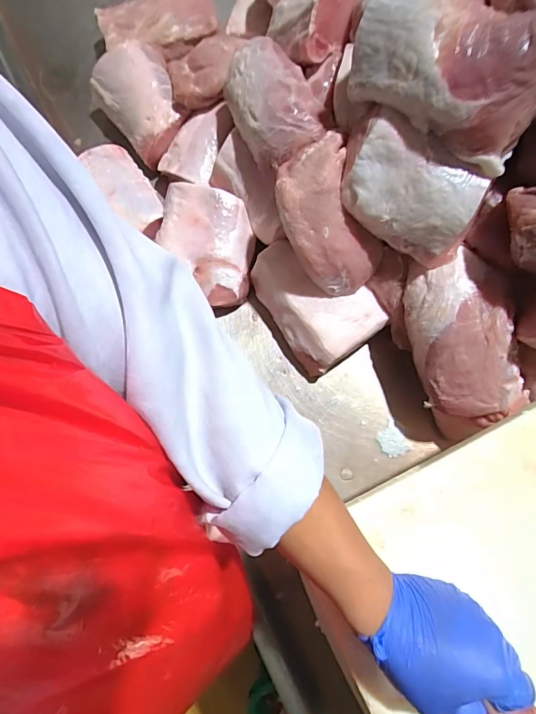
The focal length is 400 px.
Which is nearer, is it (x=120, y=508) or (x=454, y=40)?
(x=120, y=508)

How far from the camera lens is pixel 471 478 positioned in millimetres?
367

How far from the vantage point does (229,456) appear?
0.28m

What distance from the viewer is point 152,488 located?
0.25 meters

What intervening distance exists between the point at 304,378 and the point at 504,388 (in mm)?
249

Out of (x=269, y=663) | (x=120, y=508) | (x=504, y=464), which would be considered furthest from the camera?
(x=269, y=663)

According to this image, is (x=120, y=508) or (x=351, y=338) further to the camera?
(x=351, y=338)

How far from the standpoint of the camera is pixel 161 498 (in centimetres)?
26.2

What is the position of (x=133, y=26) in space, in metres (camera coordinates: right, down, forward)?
(-0.204, -0.498, 0.606)

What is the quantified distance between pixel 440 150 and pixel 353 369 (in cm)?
29.0

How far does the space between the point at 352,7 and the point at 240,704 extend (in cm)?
173.3

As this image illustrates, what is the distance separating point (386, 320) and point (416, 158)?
0.656 feet

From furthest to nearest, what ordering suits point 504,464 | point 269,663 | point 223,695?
1. point 223,695
2. point 269,663
3. point 504,464

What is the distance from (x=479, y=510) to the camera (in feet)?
1.19

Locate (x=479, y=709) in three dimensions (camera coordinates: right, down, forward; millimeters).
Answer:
(166, 277, 316)

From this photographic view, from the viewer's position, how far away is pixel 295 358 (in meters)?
0.57

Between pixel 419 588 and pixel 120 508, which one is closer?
pixel 120 508

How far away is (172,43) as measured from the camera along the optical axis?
64.5 cm

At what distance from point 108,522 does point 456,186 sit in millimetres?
444

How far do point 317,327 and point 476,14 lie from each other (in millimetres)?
346

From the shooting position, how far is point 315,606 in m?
0.49

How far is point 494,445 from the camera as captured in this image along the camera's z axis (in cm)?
37.5

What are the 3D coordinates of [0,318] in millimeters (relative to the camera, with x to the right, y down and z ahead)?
(-99, -14, 149)
